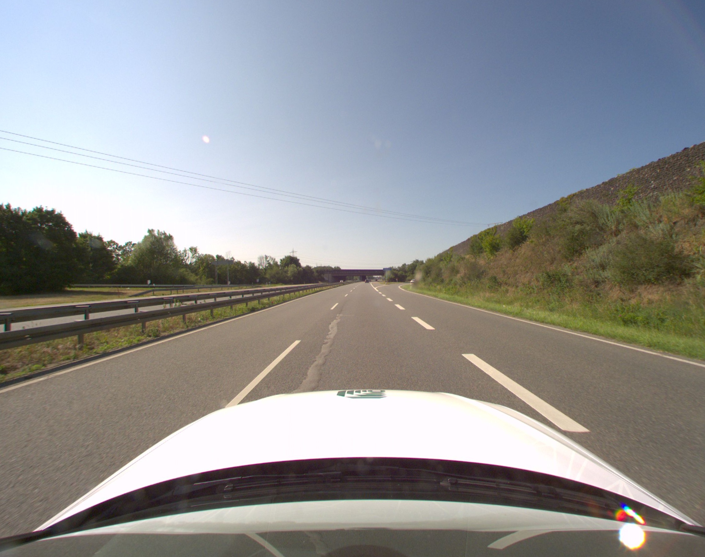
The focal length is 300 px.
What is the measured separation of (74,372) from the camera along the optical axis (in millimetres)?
5118

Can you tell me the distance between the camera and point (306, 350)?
634 cm

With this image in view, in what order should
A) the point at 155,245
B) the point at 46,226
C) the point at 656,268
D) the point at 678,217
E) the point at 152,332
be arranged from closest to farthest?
the point at 152,332, the point at 656,268, the point at 678,217, the point at 46,226, the point at 155,245

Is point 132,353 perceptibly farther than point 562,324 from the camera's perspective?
No

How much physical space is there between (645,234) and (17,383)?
20040 millimetres

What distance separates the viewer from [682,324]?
828cm

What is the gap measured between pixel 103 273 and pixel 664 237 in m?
80.2

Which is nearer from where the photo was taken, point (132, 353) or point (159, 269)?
point (132, 353)

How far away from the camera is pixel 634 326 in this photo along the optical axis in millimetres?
9512

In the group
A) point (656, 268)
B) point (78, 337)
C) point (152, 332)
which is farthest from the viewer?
point (656, 268)

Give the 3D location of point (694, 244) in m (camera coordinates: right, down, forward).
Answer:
(11.92, -1.17, 10.10)

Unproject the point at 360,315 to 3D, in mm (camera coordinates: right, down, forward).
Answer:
(334, 1579, 12680)

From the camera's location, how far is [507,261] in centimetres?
2471

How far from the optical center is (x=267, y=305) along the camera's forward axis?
62.0 ft

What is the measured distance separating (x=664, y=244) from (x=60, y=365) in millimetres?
17106

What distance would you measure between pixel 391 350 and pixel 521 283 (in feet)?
53.0

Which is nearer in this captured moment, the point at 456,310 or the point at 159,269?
the point at 456,310

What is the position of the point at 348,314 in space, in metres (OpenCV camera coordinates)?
(-0.15, 1.58, 13.18)

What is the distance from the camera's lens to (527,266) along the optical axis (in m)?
20.1

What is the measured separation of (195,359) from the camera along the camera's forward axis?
582 centimetres

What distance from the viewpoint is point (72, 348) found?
22.3 ft

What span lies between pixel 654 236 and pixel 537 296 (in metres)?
5.72

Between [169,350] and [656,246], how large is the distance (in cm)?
1544
